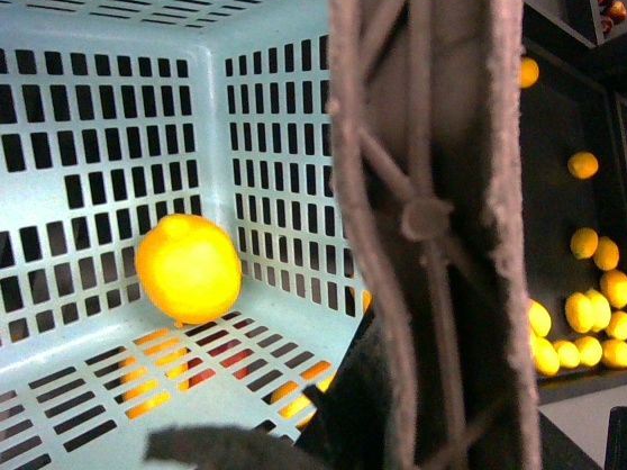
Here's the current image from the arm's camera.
1. Starting at the middle of the photo, does the path to the lemon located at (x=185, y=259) head towards or away from the left border?
towards
2. Of right or left, which half of the picture contains the lemon?
left
